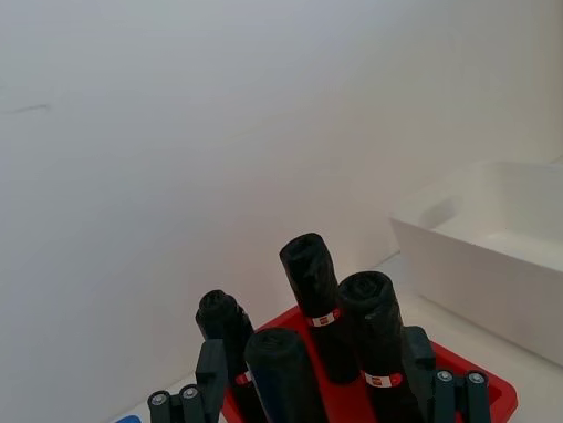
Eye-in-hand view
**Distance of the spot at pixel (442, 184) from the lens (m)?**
0.585 m

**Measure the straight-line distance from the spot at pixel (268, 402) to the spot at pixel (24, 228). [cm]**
30.8 cm

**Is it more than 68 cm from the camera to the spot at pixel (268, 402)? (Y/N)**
N

